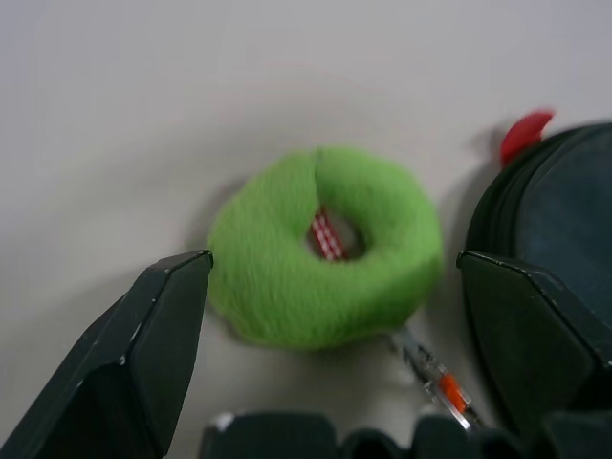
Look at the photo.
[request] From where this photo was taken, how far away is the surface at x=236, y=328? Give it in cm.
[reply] Approximately 10.2 cm.
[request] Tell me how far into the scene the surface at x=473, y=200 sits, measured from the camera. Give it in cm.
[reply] I'd say 13.9 cm.
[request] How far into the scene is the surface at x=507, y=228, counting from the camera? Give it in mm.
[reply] Estimated at 115 mm.
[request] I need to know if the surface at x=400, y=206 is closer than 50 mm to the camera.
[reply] No.
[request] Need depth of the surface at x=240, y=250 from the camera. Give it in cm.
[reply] Looks like 10.0 cm.
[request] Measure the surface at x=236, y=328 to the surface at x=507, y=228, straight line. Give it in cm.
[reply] 8.6 cm
